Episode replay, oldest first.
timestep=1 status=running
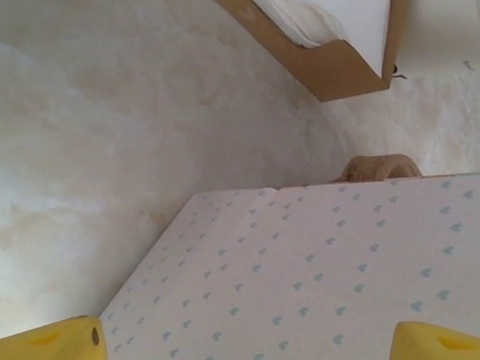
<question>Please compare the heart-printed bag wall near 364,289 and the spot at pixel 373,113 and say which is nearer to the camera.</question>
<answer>the heart-printed bag wall near 364,289</answer>
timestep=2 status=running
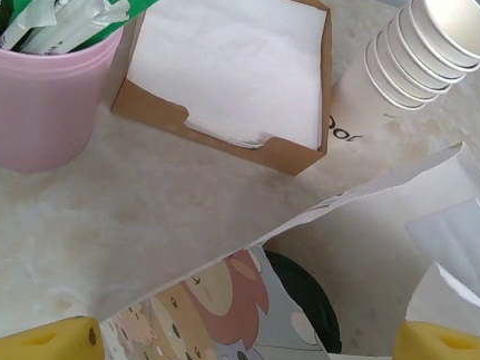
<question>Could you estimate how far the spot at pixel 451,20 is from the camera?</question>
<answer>about 399 millimetres</answer>
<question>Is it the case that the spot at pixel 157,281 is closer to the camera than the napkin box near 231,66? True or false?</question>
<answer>true</answer>
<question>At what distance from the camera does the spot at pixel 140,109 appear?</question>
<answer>about 395 millimetres</answer>
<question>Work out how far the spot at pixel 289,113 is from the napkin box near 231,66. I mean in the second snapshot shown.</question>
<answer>about 74 millimetres</answer>
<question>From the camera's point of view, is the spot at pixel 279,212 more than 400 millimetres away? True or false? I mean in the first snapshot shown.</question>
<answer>false</answer>
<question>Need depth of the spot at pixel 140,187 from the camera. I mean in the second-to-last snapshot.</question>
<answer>about 232 millimetres</answer>
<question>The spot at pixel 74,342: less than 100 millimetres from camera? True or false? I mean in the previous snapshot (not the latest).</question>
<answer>true</answer>
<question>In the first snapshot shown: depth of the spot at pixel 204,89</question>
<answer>about 266 millimetres</answer>
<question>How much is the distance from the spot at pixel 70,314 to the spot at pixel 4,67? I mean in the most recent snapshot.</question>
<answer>about 191 millimetres</answer>
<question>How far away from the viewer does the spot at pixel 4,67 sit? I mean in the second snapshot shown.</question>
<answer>about 236 millimetres</answer>
